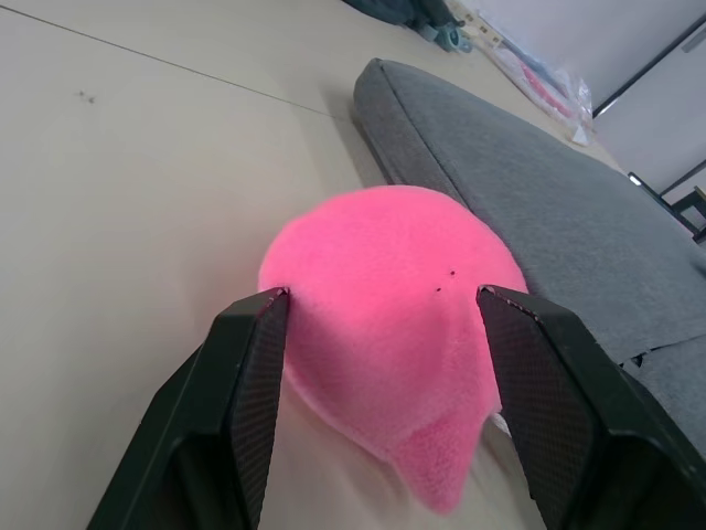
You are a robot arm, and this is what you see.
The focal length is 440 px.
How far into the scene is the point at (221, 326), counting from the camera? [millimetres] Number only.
74

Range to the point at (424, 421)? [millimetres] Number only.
106

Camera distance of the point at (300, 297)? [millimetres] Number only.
106

